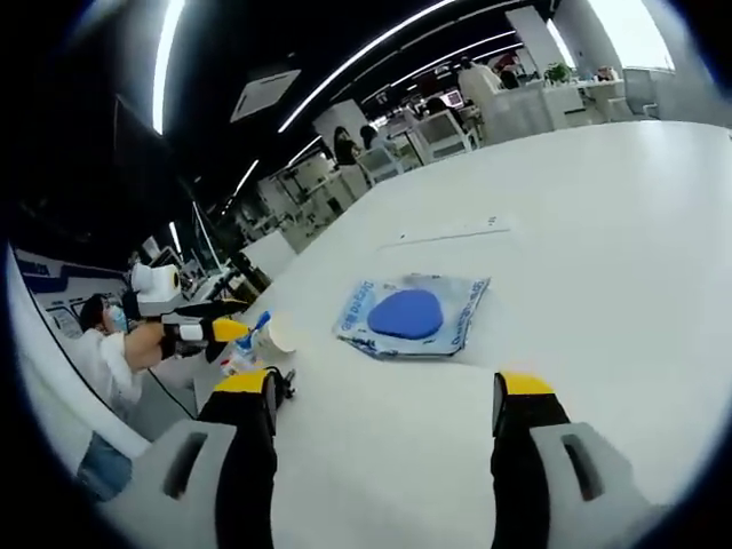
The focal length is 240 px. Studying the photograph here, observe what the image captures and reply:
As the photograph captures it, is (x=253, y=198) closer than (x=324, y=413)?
No

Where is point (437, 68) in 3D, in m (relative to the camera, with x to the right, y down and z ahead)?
(0.795, -2.687, 2.352)

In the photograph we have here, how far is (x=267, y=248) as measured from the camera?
2.114 meters

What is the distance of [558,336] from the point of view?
17.3cm

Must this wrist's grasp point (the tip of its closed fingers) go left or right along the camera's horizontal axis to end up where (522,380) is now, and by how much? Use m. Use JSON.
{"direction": "right", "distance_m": 0.050}

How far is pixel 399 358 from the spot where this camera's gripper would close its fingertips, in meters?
0.149

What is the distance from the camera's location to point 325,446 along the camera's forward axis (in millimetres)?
207

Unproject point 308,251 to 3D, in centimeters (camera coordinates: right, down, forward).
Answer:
(-26.0, -6.1, 87.0)

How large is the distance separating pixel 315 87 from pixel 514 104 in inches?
158.32

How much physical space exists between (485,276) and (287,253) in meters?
2.179

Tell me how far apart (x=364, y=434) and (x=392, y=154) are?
301.2 centimetres

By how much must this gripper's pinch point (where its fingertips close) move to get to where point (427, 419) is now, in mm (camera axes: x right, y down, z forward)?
(33, 84, 59)

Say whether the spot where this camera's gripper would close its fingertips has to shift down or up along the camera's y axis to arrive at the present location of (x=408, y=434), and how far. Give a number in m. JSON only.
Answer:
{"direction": "down", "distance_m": 0.098}

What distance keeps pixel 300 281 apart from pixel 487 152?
749 millimetres

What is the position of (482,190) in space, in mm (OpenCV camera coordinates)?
(238, -177, 499)

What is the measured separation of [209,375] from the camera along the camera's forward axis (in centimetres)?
49.9

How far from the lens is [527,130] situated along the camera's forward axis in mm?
1064

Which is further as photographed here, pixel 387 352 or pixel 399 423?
pixel 387 352

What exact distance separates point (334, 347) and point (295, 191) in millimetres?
5412

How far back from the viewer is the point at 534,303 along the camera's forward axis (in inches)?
8.59

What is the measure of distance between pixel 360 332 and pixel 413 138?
12.553 ft

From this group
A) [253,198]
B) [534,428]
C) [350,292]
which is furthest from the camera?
[253,198]

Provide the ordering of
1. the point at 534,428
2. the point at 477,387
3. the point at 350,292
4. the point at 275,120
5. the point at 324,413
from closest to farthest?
1. the point at 534,428
2. the point at 477,387
3. the point at 324,413
4. the point at 350,292
5. the point at 275,120

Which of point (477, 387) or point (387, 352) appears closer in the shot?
point (477, 387)

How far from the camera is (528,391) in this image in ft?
0.240

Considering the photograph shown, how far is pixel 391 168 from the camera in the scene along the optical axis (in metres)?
2.870

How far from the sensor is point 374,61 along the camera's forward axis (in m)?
3.890
